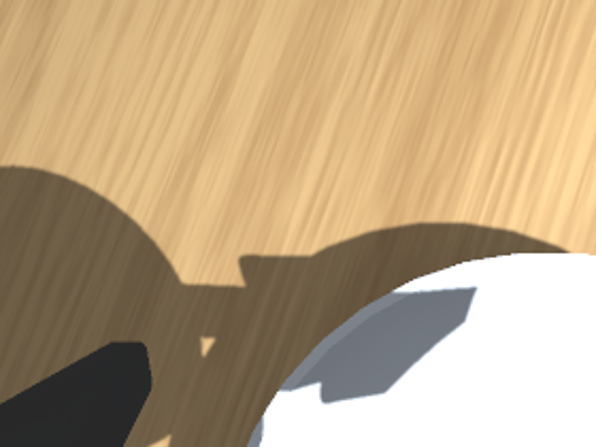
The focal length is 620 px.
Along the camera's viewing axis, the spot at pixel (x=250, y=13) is 0.241 m out.
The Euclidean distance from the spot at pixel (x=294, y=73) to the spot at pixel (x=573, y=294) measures 0.125 m.
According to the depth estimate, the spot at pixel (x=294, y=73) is 0.230 m from the camera.
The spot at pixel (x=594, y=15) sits 0.209 m from the camera.
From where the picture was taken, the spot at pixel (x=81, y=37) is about 0.256 m away.
